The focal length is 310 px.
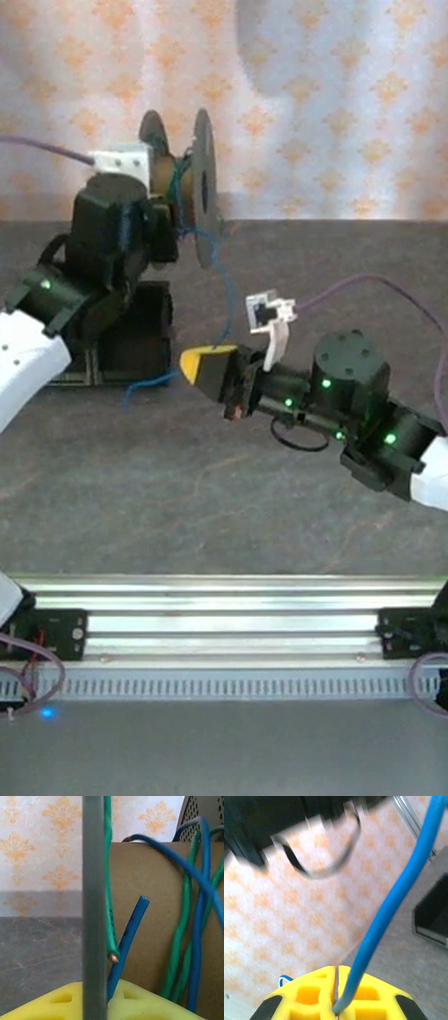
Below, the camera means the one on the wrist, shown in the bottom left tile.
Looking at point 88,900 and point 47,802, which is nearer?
point 88,900

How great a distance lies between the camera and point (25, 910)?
56.4 centimetres

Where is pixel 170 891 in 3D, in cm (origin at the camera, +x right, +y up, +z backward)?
(2.6, 0.8, -14.0)

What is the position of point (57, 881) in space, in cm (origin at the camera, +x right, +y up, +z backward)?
(-9.4, 4.6, -52.4)

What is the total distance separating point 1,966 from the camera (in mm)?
500

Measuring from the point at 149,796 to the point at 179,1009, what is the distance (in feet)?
1.30

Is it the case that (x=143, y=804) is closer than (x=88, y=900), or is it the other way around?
(x=88, y=900)

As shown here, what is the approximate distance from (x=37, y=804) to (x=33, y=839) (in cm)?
5.9

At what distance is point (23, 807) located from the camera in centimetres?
41.0

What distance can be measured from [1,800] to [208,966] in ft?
1.20

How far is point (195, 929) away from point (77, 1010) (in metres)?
0.07

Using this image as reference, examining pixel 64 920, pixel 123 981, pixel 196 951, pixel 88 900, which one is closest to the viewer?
pixel 88 900

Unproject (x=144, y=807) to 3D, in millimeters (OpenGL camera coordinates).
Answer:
(48, 147, -438)

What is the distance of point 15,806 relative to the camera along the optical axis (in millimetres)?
407

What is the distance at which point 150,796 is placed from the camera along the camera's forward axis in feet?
1.40

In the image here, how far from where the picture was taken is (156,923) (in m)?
0.14

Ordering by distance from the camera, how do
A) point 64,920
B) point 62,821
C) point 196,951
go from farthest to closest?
point 64,920 > point 62,821 > point 196,951

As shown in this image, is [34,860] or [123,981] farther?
[34,860]

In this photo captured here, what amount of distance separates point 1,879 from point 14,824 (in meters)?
0.11

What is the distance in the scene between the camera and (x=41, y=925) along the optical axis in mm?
566

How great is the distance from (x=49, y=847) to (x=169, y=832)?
19.1cm

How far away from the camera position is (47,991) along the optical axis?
0.49 m

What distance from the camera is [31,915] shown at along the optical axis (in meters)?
0.57
